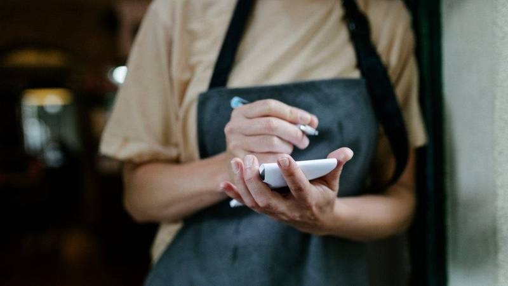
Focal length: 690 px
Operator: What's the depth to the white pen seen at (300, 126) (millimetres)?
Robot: Roughly 911 millimetres from the viewpoint.
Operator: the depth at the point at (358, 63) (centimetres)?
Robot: Roughly 109.6 centimetres from the viewpoint.
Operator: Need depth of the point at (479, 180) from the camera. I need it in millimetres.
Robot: Looks like 1041 millimetres.
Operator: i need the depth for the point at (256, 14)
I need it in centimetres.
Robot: Roughly 109.2 centimetres.
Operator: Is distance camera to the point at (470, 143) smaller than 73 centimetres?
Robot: no
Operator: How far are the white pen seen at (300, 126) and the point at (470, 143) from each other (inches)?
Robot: Somewhere around 12.4 inches.
